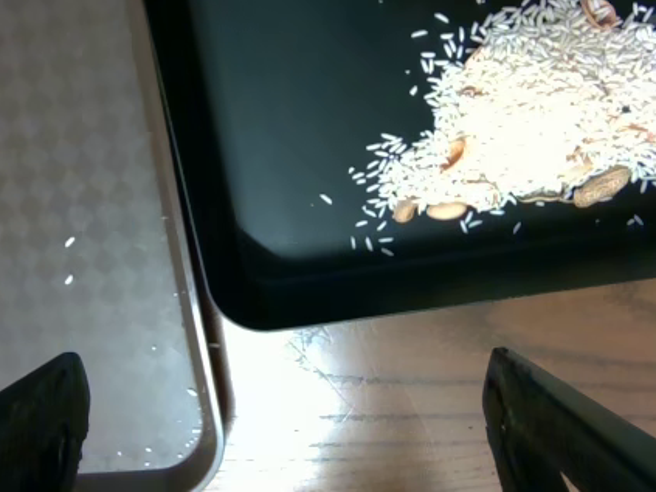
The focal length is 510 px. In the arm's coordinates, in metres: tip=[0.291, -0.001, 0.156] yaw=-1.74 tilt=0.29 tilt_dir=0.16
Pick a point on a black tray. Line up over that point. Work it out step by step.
Black tray: at (286, 13)
Where the gripper would land: (309, 227)
Gap right in the image ≈ -0.012 m
Gap up in the image ≈ 0.104 m
Image right, in the arm's axes = (cos(yaw), sin(yaw)) = (cos(-1.74), sin(-1.74)) = (-0.168, -0.986)
Image up, in the arm's axes = (-sin(yaw), cos(yaw)) = (0.986, -0.168)
Move = gap right × image right + gap up × image up = -0.012 × (-0.168, -0.986) + 0.104 × (0.986, -0.168) = (0.105, -0.006) m
Target = tip + move = (0.291, -0.001) + (0.105, -0.006) = (0.396, -0.007) m
Distance to move = √(0.105² + (-0.006)²) = 0.105 m
Lined up before the move (within 0.02 m)? 0.105 ≥ 0.02, so no
